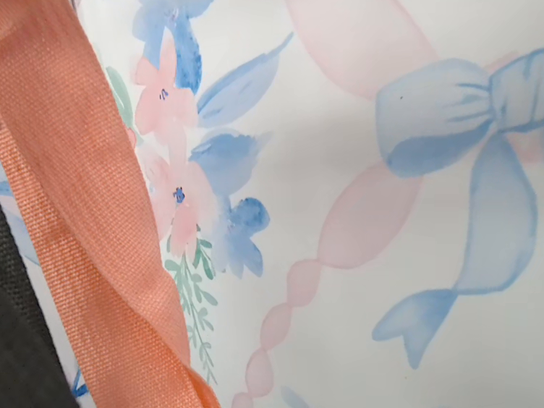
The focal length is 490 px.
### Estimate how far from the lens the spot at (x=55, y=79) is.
Around 15.9 cm.

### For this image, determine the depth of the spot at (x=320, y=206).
The camera is 34.2 cm from the spot at (x=320, y=206).

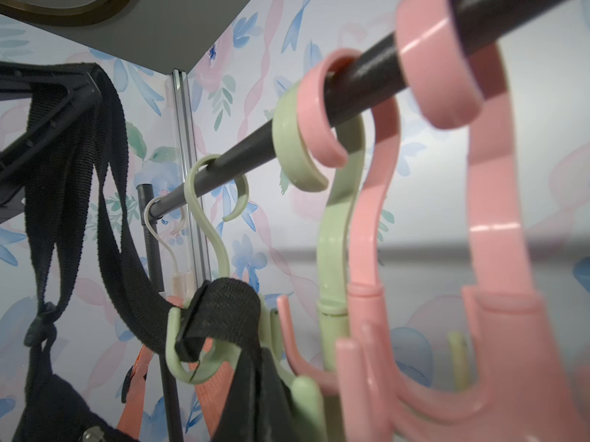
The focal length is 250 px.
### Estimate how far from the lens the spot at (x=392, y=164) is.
Around 9.2 cm.

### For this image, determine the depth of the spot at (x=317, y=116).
The camera is 7.7 cm from the spot at (x=317, y=116).

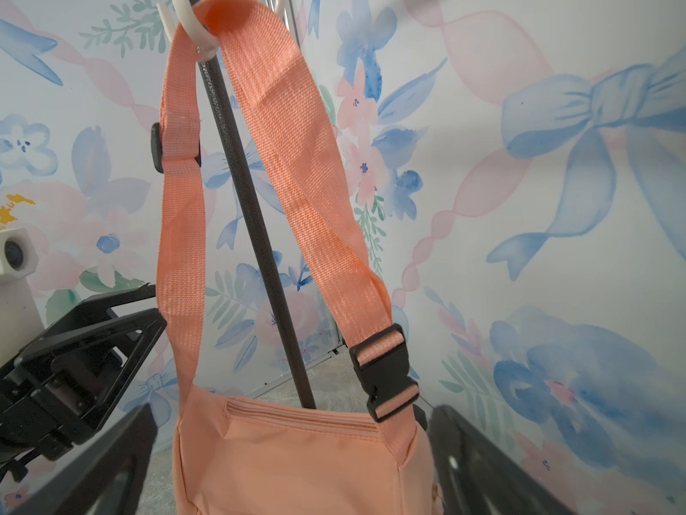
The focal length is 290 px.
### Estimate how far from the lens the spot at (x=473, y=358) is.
Around 38.3 cm.

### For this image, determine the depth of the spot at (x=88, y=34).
The camera is 33.2 cm from the spot at (x=88, y=34).

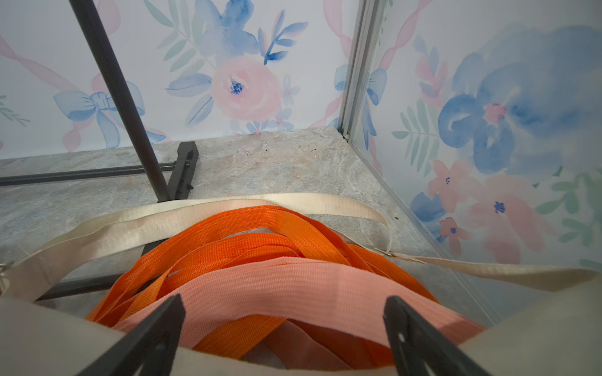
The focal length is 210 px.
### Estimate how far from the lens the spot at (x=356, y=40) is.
Around 42.2 cm.

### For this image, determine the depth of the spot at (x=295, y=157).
The camera is 42.5 cm from the spot at (x=295, y=157).

